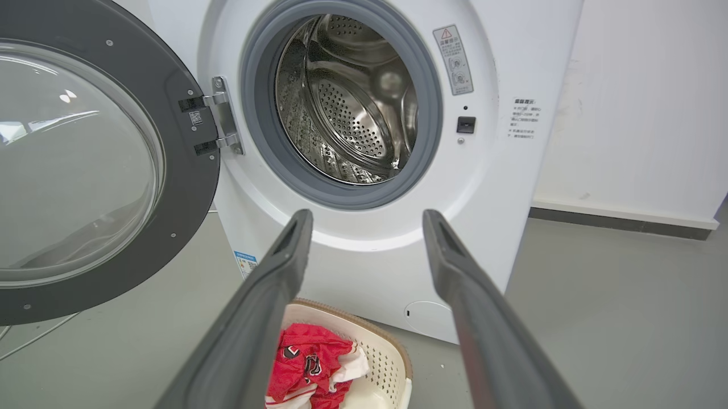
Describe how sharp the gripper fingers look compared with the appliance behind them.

Blurrier than the appliance

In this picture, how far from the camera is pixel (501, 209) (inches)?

15.7

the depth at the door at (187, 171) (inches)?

18.7

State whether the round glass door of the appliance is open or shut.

Wide open

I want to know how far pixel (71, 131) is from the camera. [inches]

14.1

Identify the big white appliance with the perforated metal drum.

It is a front-loading washing machine.

